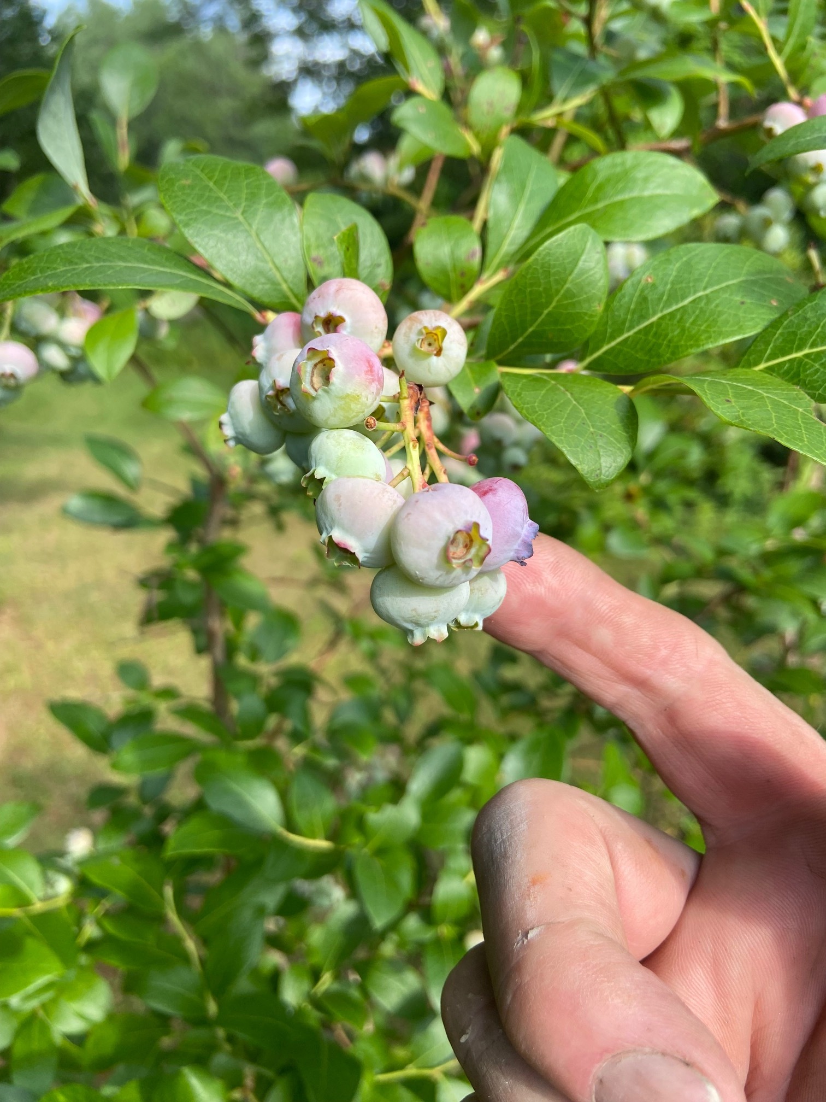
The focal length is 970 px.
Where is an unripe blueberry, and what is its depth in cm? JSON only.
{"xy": [442, 535], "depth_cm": 11.7}
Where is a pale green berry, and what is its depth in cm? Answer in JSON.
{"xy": [417, 605], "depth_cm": 12.6}
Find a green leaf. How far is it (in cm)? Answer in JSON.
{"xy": [689, 306], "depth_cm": 14.8}
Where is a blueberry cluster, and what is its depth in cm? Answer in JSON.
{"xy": [370, 480], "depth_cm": 12.4}
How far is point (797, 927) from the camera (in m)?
0.176
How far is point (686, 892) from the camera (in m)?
0.186
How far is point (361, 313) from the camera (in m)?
0.136
